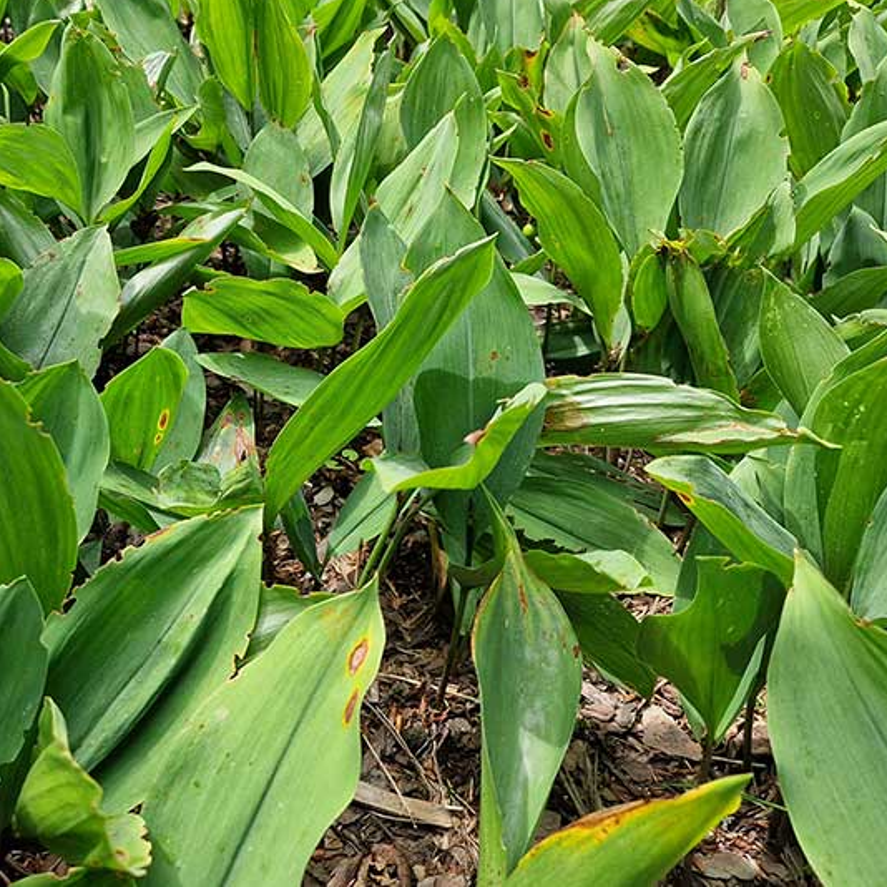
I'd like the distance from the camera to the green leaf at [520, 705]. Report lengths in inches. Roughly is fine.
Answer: 26 inches
